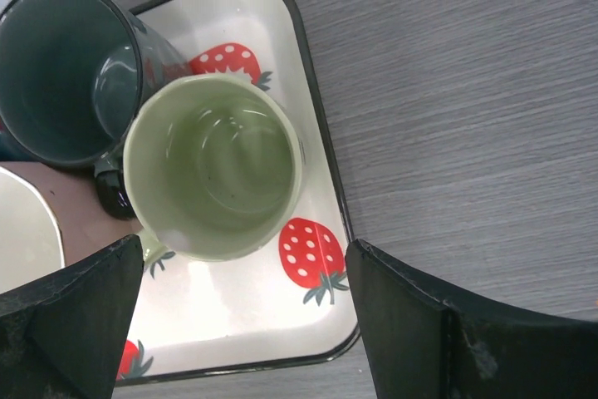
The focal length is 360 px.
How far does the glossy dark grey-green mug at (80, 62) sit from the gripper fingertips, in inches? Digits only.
7.0
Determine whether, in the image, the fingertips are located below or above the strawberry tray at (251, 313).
above
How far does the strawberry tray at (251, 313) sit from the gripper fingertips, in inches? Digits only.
5.3
